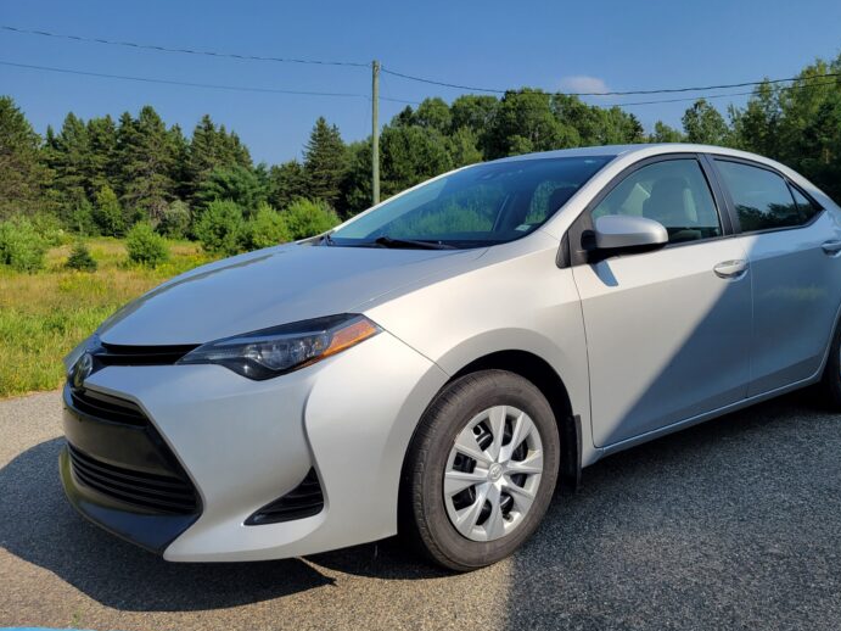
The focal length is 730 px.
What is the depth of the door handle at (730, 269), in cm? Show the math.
Edges: (713, 271), (748, 267)
Physical size ≈ 14.4 cm
Size in pixels = √((748 - 713)² + (271 - 267)²) = 35 px
Depth = focal length · physical size / size in pixels = 730 · 14.4 / 35 = 300.3 cm
